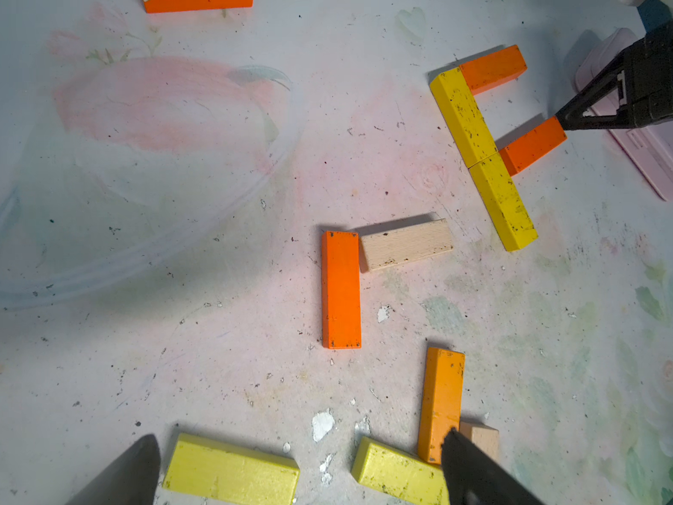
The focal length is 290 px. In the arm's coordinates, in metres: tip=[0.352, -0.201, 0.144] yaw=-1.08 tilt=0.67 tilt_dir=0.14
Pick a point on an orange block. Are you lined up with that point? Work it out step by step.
Orange block: at (339, 243)
Where the gripper would land if lowered vertically: (255, 369)
Offset right in the image ≈ 0.063 m
Offset up in the image ≈ 0.092 m
Image right, in the arm's axes = (cos(yaw), sin(yaw)) = (cos(-1.08), sin(-1.08)) = (0.471, -0.882)
Image up, in the arm's axes = (-sin(yaw), cos(yaw)) = (0.882, 0.471)
Move = offset right × image right + offset up × image up = 0.063 × (0.471, -0.882) + 0.092 × (0.882, 0.471) = (0.111, -0.012) m
Goal = tip + move = (0.352, -0.201) + (0.111, -0.012) = (0.463, -0.213) m
Distance to move = √(0.111² + (-0.012)²) = 0.112 m
Lined up (within 0.02 m)? 0.112 ≥ 0.02, so no
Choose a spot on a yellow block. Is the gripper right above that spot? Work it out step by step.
Yellow block: at (213, 469)
Where the gripper would land if lowered vertically: (255, 369)
Offset right in the image ≈ -0.028 m
Offset up in the image ≈ -0.057 m
Image right, in the arm's axes = (cos(yaw), sin(yaw)) = (cos(-1.08), sin(-1.08)) = (0.471, -0.882)
Image up, in the arm's axes = (-sin(yaw), cos(yaw)) = (0.882, 0.471)
Move = offset right × image right + offset up × image up = -0.028 × (0.471, -0.882) + (-0.057) × (0.882, 0.471) = (-0.063, -0.002) m
Goal = tip + move = (0.352, -0.201) + (-0.063, -0.002) = (0.289, -0.203) m
Distance to move = √((-0.063)² + (-0.002)²) = 0.063 m
Lined up (within 0.02 m)? 0.063 ≥ 0.02, so no
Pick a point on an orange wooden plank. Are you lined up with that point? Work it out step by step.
Orange wooden plank: at (521, 154)
Where the gripper would land if lowered vertically: (255, 369)
Offset right in the image ≈ 0.260 m
Offset up in the image ≈ 0.190 m
Image right, in the arm's axes = (cos(yaw), sin(yaw)) = (cos(-1.08), sin(-1.08)) = (0.471, -0.882)
Image up, in the arm's axes = (-sin(yaw), cos(yaw)) = (0.882, 0.471)
Move = offset right × image right + offset up × image up = 0.260 × (0.471, -0.882) + 0.190 × (0.882, 0.471) = (0.290, -0.140) m
Goal = tip + move = (0.352, -0.201) + (0.290, -0.140) = (0.642, -0.341) m
Distance to move = √(0.290² + (-0.140)²) = 0.322 m
Lined up (within 0.02 m)? 0.322 ≥ 0.02, so no
